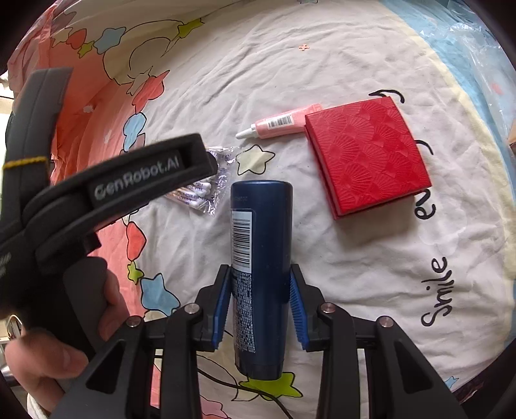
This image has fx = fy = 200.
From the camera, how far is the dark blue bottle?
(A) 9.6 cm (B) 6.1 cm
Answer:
A
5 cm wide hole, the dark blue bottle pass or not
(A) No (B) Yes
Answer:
B
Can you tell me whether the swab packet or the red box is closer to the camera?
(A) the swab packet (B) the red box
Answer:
B
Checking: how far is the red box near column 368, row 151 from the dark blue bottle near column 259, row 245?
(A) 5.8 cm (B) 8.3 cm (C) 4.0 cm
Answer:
B
